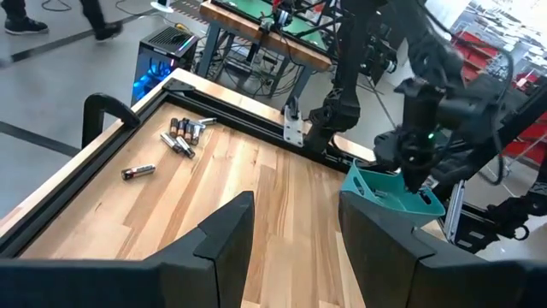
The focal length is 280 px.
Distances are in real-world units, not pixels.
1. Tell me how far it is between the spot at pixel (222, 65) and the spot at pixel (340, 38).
6.6 feet
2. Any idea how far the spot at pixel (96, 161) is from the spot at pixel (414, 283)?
approx 1.5 feet
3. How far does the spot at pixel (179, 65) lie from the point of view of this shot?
Estimated at 5.3 feet.
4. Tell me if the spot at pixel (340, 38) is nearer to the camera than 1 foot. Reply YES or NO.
NO
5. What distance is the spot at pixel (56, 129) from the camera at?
5.0 feet from the camera.
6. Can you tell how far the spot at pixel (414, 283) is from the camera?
The depth is 0.2 feet.
